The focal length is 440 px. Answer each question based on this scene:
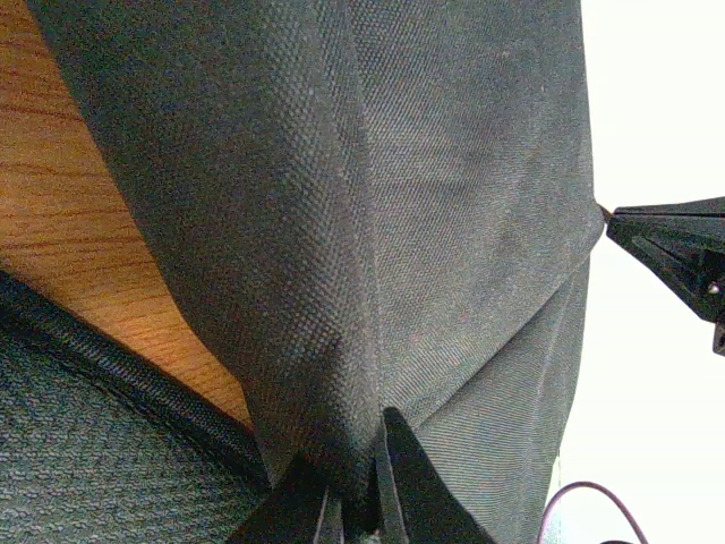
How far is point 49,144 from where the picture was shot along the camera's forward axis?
116 mm

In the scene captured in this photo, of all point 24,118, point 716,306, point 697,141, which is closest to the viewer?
point 24,118

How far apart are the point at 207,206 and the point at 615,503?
77.0cm

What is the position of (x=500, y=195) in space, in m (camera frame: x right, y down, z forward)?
(0.082, -0.045, 0.254)

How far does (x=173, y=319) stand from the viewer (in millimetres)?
146

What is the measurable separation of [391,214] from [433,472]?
0.123 meters

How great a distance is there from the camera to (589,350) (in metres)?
0.628

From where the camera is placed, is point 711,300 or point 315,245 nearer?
point 315,245

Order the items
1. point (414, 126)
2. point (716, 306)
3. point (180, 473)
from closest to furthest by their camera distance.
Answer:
point (180, 473), point (414, 126), point (716, 306)

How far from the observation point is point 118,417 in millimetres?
132

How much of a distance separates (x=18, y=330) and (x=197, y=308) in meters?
0.055

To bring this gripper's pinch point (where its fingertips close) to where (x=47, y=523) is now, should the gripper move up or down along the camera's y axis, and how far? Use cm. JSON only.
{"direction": "down", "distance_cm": 3.2}

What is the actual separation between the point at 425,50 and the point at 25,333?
0.180 m

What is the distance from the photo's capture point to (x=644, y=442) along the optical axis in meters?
0.612

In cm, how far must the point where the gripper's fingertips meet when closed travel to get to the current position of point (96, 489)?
8.7

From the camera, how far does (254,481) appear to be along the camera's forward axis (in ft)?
0.569

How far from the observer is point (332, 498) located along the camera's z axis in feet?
0.242

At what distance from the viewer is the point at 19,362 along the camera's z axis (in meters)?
0.112

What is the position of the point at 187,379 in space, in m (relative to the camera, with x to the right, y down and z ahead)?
(-0.058, 0.036, 0.151)

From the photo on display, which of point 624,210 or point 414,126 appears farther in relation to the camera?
point 624,210

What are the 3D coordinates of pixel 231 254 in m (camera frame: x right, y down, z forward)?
(-0.024, -0.004, 0.083)

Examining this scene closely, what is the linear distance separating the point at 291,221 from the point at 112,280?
0.081m

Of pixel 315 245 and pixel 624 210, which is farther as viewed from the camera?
pixel 624 210

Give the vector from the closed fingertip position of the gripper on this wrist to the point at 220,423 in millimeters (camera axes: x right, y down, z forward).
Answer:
(-51, 19, 64)

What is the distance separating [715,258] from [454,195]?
162 millimetres

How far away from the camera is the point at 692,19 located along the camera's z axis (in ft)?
1.690

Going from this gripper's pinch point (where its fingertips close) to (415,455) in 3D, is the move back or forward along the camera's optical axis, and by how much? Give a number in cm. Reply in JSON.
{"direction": "back", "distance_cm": 2.4}
